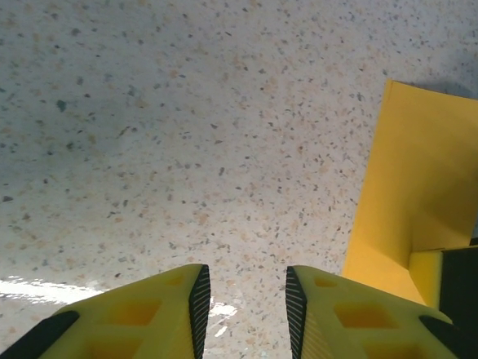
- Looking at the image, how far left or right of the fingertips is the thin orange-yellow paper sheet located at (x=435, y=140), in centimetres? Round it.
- Right by 13 cm.
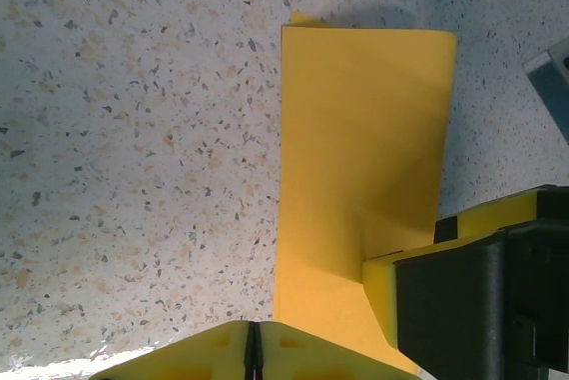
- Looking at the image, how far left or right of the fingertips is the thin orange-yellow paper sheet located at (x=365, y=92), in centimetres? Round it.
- Right by 5 cm.
